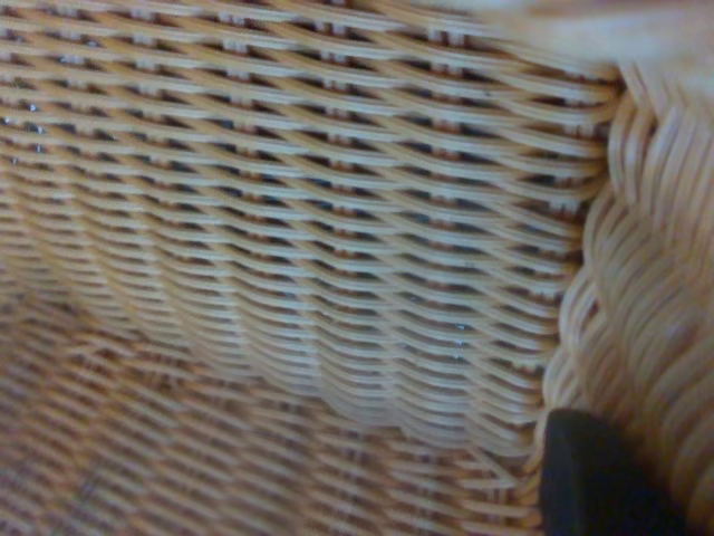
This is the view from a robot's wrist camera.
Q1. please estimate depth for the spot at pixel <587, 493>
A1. 4 inches

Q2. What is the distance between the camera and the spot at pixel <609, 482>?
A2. 4 inches

